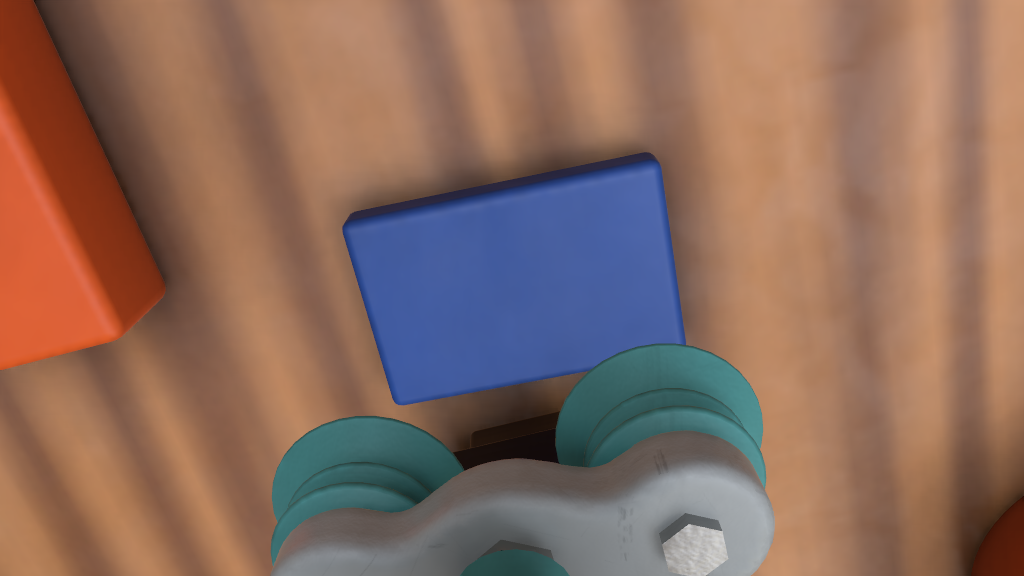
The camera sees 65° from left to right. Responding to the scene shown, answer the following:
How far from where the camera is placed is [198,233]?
23.7 centimetres

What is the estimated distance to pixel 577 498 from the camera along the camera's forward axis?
0.104m

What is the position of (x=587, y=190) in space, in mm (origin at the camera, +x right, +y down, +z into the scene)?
(20, -26, 218)

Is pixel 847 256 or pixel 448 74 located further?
pixel 847 256

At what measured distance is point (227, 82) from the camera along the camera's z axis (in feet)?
0.724

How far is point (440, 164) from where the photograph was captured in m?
0.229

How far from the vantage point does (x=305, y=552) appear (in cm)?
10.7

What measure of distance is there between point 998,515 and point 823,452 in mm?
69

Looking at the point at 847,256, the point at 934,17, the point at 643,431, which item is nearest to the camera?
the point at 643,431

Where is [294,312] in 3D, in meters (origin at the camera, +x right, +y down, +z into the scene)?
(-0.067, 0.007, 0.246)

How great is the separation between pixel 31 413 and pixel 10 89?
0.381 ft

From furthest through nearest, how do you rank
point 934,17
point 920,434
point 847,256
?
1. point 920,434
2. point 847,256
3. point 934,17

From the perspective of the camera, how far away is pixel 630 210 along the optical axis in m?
0.220

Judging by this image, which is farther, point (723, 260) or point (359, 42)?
point (723, 260)

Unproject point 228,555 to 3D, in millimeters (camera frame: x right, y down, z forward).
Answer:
(-99, 93, 281)

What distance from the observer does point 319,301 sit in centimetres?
24.5

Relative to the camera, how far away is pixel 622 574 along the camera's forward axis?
0.352 ft

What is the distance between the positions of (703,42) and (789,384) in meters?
0.111

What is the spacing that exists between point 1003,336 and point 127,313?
25.9cm

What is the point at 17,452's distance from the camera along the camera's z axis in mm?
265

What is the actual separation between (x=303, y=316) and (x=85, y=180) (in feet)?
0.230
